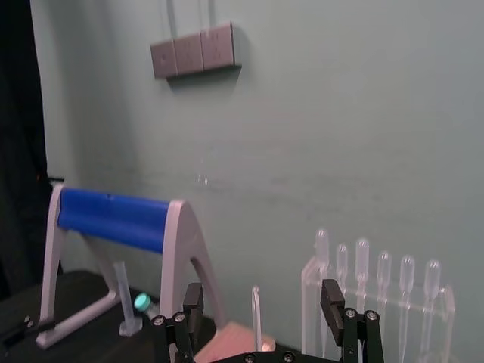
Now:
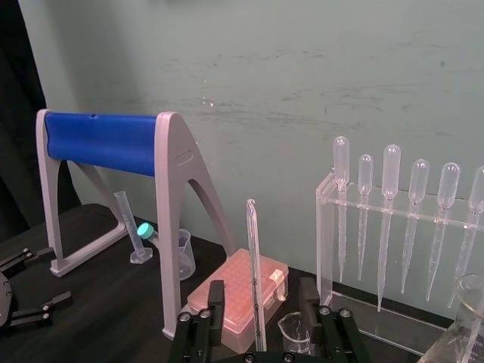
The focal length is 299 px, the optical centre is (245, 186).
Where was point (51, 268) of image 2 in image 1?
[38, 339]
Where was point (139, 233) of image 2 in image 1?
[136, 305]
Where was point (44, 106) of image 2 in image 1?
[46, 171]
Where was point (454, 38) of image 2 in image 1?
[409, 146]
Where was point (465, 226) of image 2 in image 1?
[423, 309]
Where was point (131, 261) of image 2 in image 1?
[120, 332]
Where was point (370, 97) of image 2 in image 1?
[346, 186]
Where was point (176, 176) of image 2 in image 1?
[181, 255]
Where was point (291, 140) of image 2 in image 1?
[277, 217]
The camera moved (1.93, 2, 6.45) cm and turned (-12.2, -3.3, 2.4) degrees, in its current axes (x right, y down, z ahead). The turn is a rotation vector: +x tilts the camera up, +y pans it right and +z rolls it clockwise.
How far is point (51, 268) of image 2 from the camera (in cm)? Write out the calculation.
Match in image 1: (38, 339)
Lens distortion: small
Without the rotation = (38, 339) rotated by (12.2, 3.3, -2.4) degrees = (82, 269)
Disparity in x = 82 − 51 = 31 px
Pixels from centre = 82 − 245 = -163 px
Depth = (focal length × move right − pixels from centre × move ahead) ÷ disparity = (299 × 1.93 − (-163) × 6.45) ÷ 31 = (577.07 − (-1051.35)) ÷ 31 = 1628.42 ÷ 31 = 52.5 cm
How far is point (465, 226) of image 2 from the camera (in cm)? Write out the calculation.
Match in image 1: (423, 309)
Lens distortion: small
Without the rotation = (423, 309) rotated by (12.2, 3.3, -2.4) degrees = (439, 235)
Disparity in x = 439 − 465 = -26 px
Pixels from centre = 439 − 245 = 194 px
Depth = (focal length × move right − pixels from centre × move ahead) ÷ disparity = (299 × 1.93 − 194 × 6.45) ÷ (-26) = (577.07 − 1251.3) ÷ (-26) = -674.23 ÷ (-26) = 25.9 cm
